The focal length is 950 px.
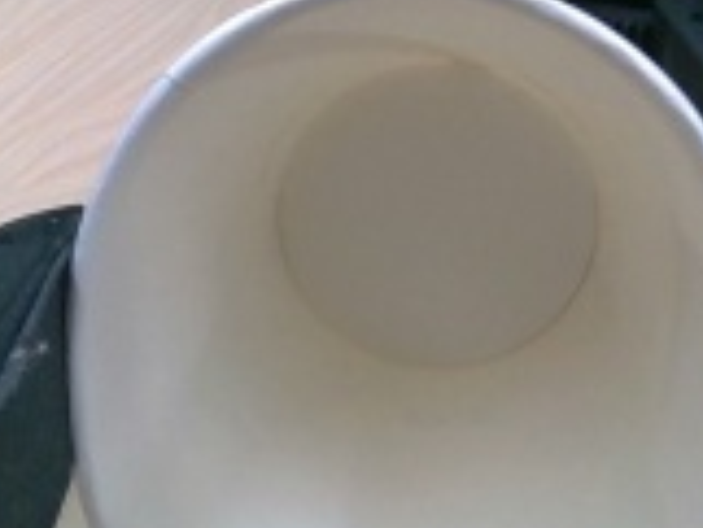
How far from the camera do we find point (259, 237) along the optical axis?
0.11 metres

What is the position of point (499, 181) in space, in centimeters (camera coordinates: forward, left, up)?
(10.9, -1.7, 1.0)

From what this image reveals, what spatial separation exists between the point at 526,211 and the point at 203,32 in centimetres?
37.3

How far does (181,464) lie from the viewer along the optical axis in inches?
3.71

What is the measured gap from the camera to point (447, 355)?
4.77 inches

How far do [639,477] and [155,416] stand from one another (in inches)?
1.84

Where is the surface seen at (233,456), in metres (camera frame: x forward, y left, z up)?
(0.100, 0.012, -0.020)

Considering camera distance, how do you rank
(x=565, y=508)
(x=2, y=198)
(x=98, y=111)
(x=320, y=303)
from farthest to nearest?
(x=98, y=111)
(x=2, y=198)
(x=320, y=303)
(x=565, y=508)

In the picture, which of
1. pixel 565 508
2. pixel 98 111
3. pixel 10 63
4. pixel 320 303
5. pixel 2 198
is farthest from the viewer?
pixel 10 63

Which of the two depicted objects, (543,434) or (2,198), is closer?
(543,434)

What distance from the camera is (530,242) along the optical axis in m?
0.11

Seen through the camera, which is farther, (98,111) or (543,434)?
(98,111)

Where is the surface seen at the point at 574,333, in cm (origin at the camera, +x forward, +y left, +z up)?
(11.1, -2.5, -0.8)

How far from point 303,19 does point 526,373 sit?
55 millimetres

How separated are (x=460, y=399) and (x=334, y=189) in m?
0.03

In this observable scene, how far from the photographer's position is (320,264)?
11.8cm

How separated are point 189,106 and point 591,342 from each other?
0.05 meters

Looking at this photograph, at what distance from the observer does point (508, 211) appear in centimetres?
11.1

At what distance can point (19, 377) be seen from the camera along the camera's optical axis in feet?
0.24

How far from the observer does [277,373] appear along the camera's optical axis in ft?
0.36

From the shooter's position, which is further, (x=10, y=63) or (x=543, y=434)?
(x=10, y=63)

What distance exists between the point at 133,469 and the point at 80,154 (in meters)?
0.27

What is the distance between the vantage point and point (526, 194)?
0.360 ft
